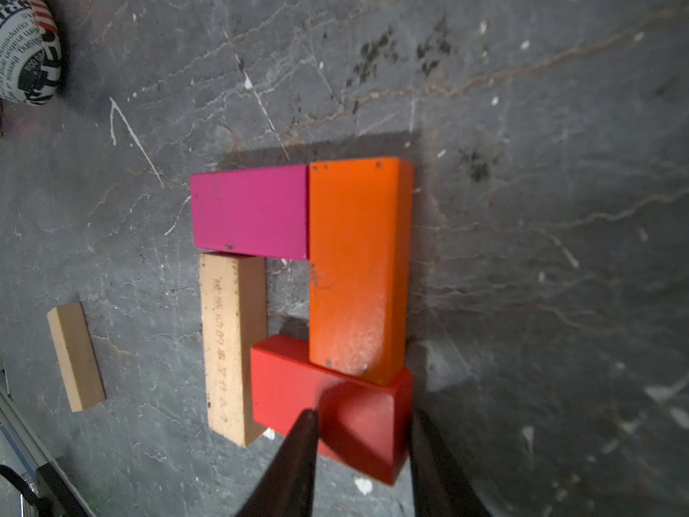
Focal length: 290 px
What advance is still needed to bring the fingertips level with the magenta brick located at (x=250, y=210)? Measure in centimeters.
3.5cm.
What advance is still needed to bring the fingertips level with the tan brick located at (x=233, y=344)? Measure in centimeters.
2.7cm.
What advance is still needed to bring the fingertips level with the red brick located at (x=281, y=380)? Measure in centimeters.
1.2cm.
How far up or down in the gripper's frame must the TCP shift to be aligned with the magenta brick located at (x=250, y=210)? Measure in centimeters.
It's 5.7cm up in the gripper's frame.
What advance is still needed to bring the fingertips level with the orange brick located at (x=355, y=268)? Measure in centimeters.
1.1cm.
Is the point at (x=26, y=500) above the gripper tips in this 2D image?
No.
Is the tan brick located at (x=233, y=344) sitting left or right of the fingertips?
The answer is left.
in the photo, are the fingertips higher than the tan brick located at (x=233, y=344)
No.
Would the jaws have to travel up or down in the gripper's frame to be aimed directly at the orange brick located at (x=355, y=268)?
It's up in the gripper's frame.
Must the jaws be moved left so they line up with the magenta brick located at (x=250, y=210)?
Yes.
